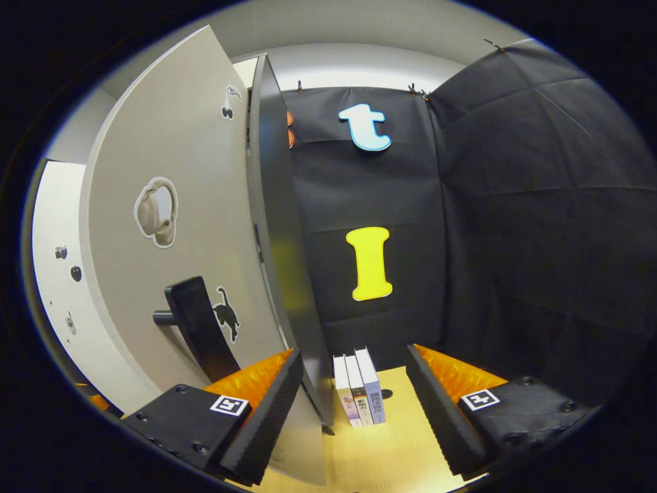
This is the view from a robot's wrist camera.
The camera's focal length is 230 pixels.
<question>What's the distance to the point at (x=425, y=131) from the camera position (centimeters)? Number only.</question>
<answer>79.0</answer>
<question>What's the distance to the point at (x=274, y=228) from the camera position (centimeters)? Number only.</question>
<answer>33.0</answer>
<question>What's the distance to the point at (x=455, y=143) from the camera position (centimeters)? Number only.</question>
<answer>67.3</answer>
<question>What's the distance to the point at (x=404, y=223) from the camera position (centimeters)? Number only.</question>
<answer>80.8</answer>
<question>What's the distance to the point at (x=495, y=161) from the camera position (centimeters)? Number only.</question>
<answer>50.3</answer>
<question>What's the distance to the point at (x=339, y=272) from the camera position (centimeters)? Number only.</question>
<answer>79.6</answer>
